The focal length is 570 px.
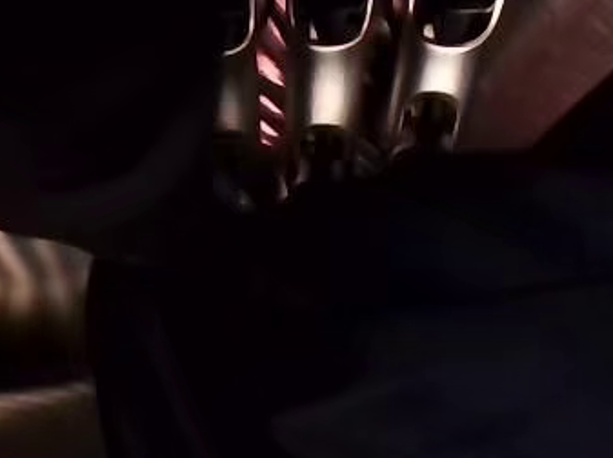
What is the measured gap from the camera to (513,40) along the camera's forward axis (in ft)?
0.281

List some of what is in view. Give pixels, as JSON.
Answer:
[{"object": "dark navy-blue garment", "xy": [562, 440]}]

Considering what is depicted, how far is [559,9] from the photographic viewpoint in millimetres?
85

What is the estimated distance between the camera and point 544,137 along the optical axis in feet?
0.325

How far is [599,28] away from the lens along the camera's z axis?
0.088m
